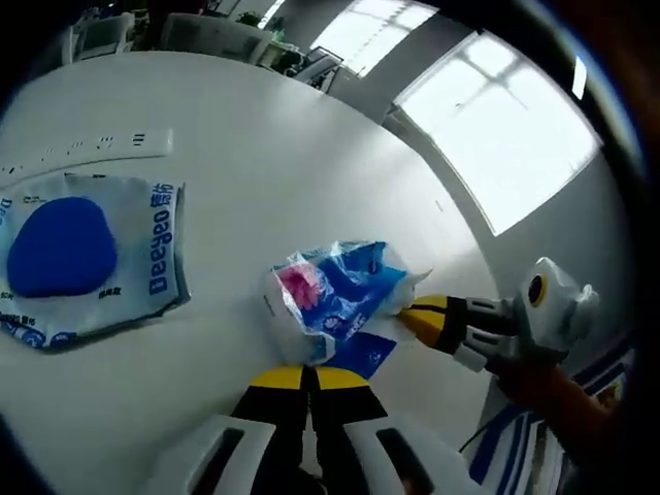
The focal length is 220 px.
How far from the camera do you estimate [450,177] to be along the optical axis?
1600 mm

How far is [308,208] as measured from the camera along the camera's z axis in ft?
0.760

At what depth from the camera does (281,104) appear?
1.092ft

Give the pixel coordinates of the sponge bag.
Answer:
(88, 258)

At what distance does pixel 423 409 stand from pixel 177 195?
12.85 inches

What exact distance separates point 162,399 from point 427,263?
14.95 inches

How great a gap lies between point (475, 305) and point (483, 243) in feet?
5.780

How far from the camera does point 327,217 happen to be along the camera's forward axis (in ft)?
0.793

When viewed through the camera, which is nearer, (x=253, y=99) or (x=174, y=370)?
(x=174, y=370)

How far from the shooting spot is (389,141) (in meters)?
0.590

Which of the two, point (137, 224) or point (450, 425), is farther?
point (450, 425)

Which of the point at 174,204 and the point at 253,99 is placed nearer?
the point at 174,204

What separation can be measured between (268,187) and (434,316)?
0.202m

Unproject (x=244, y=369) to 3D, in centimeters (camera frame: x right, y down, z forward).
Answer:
(-4.9, 7.1, 12.8)

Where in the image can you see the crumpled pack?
(335,304)

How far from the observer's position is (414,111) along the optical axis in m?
1.763

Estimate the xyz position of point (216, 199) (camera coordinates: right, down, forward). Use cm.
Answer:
(-9.1, -5.5, 17.4)

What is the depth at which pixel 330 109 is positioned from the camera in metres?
0.453

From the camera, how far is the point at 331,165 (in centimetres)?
30.3

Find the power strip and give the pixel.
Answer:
(83, 150)
